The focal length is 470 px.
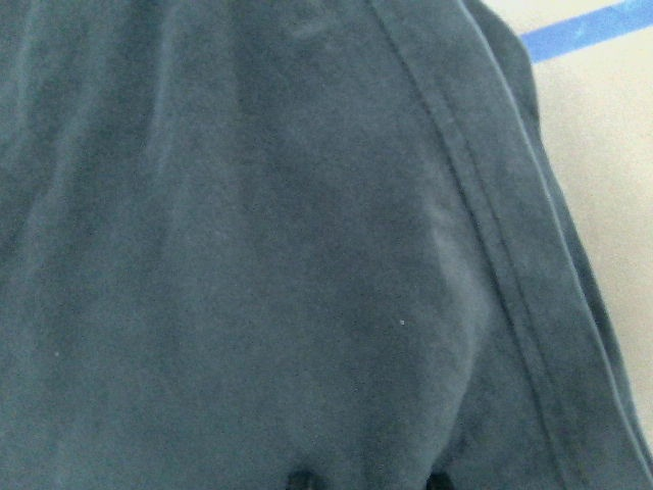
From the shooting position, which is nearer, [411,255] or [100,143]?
[411,255]

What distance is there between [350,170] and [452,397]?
0.071m

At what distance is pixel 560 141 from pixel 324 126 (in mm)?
70

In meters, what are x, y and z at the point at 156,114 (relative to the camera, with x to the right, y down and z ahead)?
(-0.055, -0.042, 0.152)

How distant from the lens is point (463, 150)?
0.135 m

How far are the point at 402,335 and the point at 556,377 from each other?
43mm

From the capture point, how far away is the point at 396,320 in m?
0.134

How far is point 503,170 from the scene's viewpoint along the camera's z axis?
0.134m

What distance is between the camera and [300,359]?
0.140m

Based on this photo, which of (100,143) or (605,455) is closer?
(605,455)

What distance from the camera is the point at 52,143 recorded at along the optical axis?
0.158 meters

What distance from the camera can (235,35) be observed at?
15.0cm

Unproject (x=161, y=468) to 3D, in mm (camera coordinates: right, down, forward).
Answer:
(-50, 68, 142)

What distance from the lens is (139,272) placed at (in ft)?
0.500

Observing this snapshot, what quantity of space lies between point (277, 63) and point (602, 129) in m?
0.100

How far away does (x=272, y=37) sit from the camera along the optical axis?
149mm

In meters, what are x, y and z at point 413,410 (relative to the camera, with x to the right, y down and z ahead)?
(0.024, 0.046, 0.129)

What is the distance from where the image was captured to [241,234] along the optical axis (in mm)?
146

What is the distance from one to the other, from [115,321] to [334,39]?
0.370 ft

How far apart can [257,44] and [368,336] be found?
9.7cm

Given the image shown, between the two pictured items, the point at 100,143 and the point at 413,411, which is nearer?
the point at 413,411
